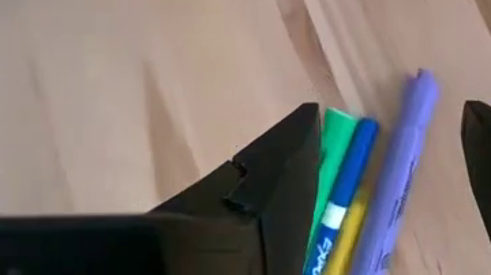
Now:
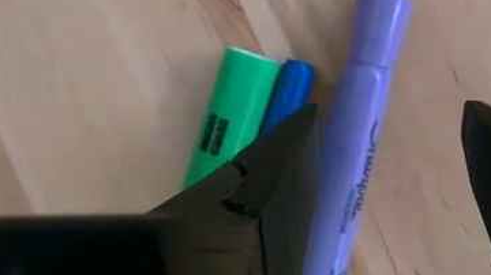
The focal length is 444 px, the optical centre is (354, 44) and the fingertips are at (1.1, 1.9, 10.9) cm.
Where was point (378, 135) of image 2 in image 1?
[414, 170]
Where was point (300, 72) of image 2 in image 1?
[369, 126]
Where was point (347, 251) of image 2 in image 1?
[391, 239]
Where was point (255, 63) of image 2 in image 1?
[343, 119]
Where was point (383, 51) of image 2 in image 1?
[421, 117]
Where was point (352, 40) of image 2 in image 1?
[402, 110]
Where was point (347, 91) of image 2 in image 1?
[397, 142]
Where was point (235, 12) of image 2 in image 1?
[332, 87]
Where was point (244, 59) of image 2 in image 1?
[337, 116]
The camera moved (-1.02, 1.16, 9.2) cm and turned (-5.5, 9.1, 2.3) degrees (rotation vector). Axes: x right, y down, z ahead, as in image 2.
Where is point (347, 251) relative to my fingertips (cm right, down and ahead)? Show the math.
Same point in image 1: (391, 239)
Lens distortion: small
Corrected for the turn = (391, 239) rotated by (5.5, -9.1, -2.3) degrees = (327, 190)
Parallax in y = 190 - 251 = -61 px
Pixels from centre = 190 - 44 = 146 px
Depth = (focal length * move down - pixels from centre * move ahead) / parallax = (444 * 1.16 - 146 * 9.2) / (-61) = (515.04 - 1343.2) / (-61) = -828.16 / (-61) = 13.6 cm
Right of the camera = (x - centre x) * depth / focal length = (347 - 354) * 13.6 / 444 = -0.2 cm
Down from the camera = (y - centre y) * depth / focal length = (251 - 44) * 13.6 / 444 = 6.3 cm
Offset = (right, down, depth) - fingertips = (-0.2, 6.3, 13.6) - (1.1, 1.9, 10.9) = (-1.3, 4.4, 2.7) cm
Is that point where the fingertips would close? no
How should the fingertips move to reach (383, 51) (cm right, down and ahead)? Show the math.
Same point in image 1: (421, 117)
Lens distortion: small
Corrected for the turn = (421, 117) rotated by (5.5, -9.1, -2.3) degrees = (352, 72)
Parallax in x = 352 - 383 = -31 px
Pixels from centre = 352 - 354 = -2 px
Depth = (focal length * move right - pixels from centre * move ahead) / parallax = (444 * (-1.02) - (-2) * 9.2) / (-31) = (-452.88 - (-18.4)) / (-31) = -434.48 / (-31) = 14.0 cm
Right of the camera = (x - centre x) * depth / focal length = (383 - 354) * 14.0 / 444 = 0.9 cm
Down from the camera = (y - centre y) * depth / focal length = (51 - 44) * 14.0 / 444 = 0.2 cm
Offset = (right, down, depth) - fingertips = (0.9, 0.2, 14.0) - (1.1, 1.9, 10.9) = (-0.2, -1.7, 3.1) cm
Is that point where the fingertips would close? no
